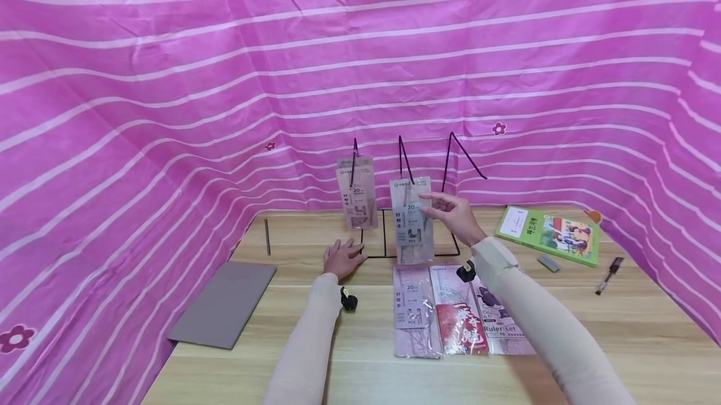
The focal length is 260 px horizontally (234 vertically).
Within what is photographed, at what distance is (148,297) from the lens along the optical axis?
48.0cm

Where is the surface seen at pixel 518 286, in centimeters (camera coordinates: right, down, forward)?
(23.9, 14.5, 40.7)

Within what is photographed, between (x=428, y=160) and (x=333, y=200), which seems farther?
(x=333, y=200)

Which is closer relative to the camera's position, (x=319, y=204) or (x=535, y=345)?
(x=535, y=345)

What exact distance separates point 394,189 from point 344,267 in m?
0.227

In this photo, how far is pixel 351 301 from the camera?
1.825 feet

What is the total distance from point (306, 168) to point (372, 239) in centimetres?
29.9

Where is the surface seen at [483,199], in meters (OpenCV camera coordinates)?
(0.356, -0.009, 0.783)

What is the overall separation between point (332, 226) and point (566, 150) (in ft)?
2.188

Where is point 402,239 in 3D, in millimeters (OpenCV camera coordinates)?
(82, 89, 572)

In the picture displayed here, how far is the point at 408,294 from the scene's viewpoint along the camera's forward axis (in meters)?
0.576

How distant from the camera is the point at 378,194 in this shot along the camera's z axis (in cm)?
76.1

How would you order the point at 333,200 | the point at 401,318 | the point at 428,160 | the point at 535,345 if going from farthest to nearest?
the point at 333,200, the point at 428,160, the point at 401,318, the point at 535,345

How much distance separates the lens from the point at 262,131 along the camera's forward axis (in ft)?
2.135

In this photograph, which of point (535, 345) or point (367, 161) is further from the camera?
point (367, 161)

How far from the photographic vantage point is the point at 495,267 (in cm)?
43.9

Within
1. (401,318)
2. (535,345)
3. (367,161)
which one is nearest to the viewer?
(535,345)

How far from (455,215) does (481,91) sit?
1.079ft

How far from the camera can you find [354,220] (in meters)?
0.697

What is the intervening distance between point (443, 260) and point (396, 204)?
22.6 centimetres

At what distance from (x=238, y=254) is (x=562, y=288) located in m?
0.794

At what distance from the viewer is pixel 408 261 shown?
0.592 meters

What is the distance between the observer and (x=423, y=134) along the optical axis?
671 millimetres
